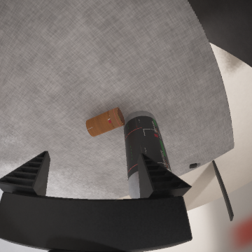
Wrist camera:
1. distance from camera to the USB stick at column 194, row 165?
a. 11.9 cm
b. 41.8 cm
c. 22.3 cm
b.
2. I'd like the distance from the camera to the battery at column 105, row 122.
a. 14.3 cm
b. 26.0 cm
b.
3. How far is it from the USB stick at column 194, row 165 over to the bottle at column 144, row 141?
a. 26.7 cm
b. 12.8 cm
a.
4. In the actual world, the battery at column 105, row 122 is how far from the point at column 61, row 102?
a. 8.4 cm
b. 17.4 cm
a.
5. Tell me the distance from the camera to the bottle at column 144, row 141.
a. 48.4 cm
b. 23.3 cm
b.
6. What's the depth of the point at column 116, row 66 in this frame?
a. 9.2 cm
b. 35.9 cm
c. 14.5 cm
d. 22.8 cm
d.
